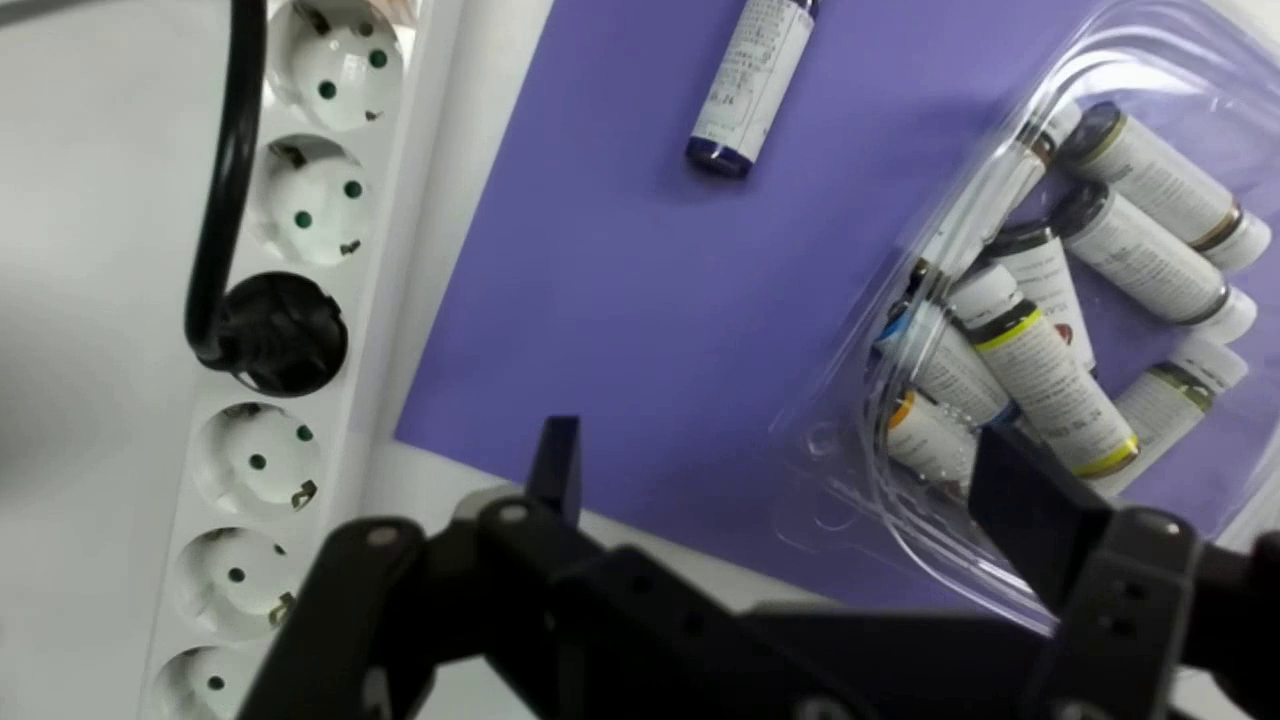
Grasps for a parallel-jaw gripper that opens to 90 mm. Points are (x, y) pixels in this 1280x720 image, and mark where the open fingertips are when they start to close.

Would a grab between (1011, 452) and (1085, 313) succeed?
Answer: Yes

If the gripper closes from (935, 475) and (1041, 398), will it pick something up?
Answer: No

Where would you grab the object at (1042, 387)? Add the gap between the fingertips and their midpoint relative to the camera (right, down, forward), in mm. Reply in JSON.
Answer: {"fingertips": [[977, 408], [1085, 331]], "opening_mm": 46, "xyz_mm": [135, 2, 256]}

